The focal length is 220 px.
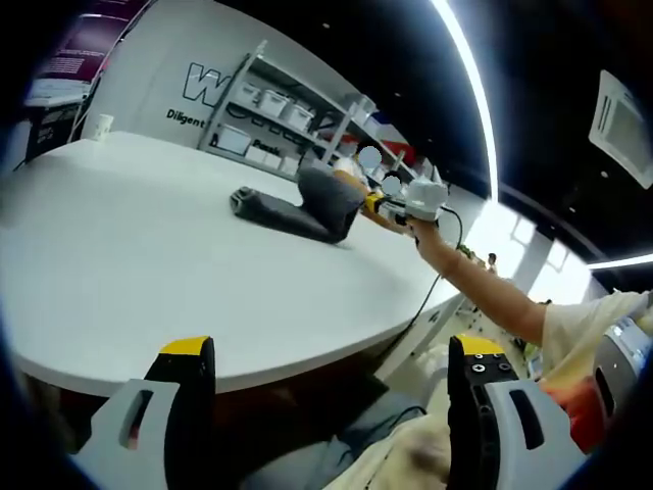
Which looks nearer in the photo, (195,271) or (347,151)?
(195,271)

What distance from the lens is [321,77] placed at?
8.347ft

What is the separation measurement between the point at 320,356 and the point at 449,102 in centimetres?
373.7

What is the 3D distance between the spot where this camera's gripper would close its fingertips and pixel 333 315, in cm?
10.5

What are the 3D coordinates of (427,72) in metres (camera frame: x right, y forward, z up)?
(1.317, 2.043, 2.358)

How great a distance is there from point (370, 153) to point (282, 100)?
1169 millimetres

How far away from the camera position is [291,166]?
2797 millimetres

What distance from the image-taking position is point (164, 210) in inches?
9.34

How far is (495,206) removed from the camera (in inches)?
183.02

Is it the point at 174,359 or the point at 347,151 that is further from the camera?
the point at 347,151

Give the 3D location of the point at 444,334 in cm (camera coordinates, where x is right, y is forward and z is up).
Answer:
(148.5, 238.4, -116.6)

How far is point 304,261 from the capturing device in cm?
32.2

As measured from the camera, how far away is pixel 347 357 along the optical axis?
9.11 inches

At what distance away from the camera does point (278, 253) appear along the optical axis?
0.997 feet

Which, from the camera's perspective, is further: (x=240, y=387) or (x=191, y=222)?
(x=191, y=222)

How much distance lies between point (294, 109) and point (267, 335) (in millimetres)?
2562

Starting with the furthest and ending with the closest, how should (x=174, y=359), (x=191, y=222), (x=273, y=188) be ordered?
(x=273, y=188) > (x=191, y=222) > (x=174, y=359)

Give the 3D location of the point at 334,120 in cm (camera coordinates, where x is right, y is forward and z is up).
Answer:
(5.3, 309.8, 200.7)

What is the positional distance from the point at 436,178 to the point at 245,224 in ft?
7.307

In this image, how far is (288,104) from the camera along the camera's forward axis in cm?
216.5

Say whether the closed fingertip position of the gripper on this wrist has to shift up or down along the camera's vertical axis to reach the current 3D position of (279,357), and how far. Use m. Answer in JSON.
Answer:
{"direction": "down", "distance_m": 0.032}

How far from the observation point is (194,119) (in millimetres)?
1914

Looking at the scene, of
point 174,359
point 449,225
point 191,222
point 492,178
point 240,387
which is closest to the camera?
point 174,359

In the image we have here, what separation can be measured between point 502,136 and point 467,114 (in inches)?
28.42

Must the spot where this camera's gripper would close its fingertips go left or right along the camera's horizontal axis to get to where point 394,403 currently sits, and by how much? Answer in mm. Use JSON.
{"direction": "right", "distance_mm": 111}

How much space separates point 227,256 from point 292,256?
0.109 metres

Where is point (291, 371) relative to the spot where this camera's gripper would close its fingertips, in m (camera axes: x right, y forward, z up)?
(-0.028, 0.019, -0.046)
